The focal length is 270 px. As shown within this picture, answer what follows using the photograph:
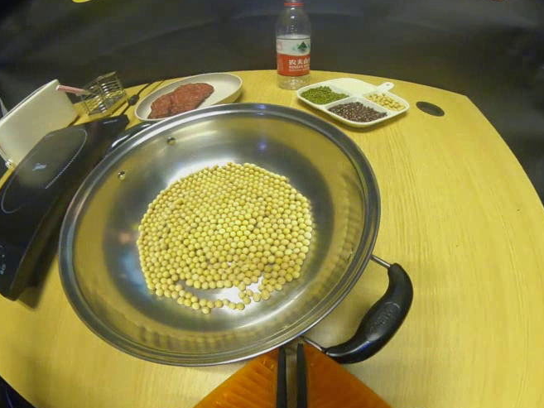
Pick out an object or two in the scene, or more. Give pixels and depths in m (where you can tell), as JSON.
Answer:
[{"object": "induction cooktop", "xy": [31, 185]}, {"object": "black handle", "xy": [375, 322]}, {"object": "pot", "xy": [218, 227], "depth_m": 0.233}]

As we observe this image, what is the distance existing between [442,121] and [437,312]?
1.220ft

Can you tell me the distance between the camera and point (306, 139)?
245 mm

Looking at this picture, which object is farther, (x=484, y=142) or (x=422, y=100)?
(x=422, y=100)

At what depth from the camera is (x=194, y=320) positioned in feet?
0.573

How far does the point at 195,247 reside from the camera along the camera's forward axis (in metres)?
0.222

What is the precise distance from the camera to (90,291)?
16.3 centimetres

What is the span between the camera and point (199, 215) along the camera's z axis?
243mm

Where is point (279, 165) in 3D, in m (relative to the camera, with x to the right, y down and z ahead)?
(0.007, -0.043, 0.264)

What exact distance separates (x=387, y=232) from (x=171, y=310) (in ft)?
0.680

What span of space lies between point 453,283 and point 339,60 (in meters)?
0.562

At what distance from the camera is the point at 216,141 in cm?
27.8

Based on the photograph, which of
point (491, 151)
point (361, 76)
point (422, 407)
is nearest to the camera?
point (422, 407)

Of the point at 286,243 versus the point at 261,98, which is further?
the point at 261,98

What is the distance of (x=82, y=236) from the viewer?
0.654 ft

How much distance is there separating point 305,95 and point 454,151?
261 mm

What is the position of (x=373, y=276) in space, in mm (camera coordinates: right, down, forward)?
(85, 68, 204)

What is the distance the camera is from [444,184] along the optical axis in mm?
275
